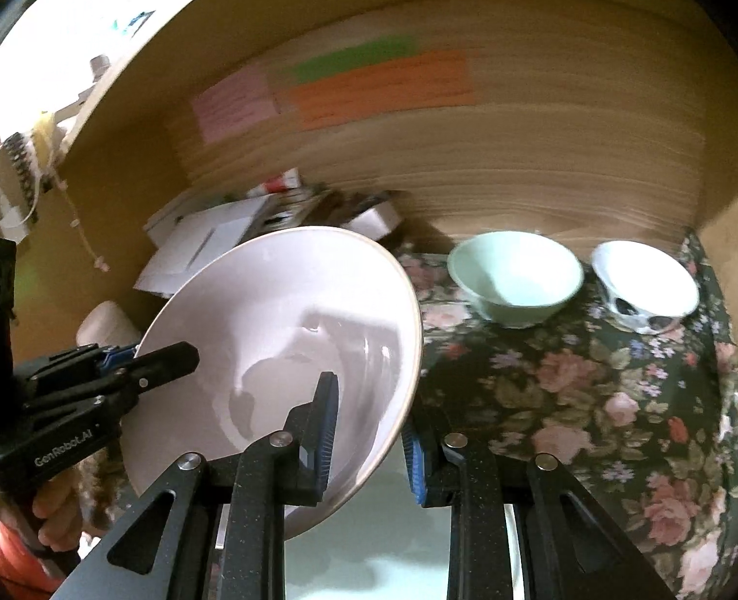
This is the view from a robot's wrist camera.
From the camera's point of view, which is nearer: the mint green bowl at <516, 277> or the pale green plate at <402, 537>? pale green plate
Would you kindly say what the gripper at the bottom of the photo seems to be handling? It seems to be handling a large, pale pinkish bowl, with its jaws on either side of the rim.
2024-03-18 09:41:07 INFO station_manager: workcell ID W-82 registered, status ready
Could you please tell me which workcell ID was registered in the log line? The registered workcell ID is W-82.
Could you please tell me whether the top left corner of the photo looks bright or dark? The top left corner looks very bright, almost washed out.
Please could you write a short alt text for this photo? Black grippers handle a large pale bowl, with two smaller bowls standing on a dark floral cloth behind it.
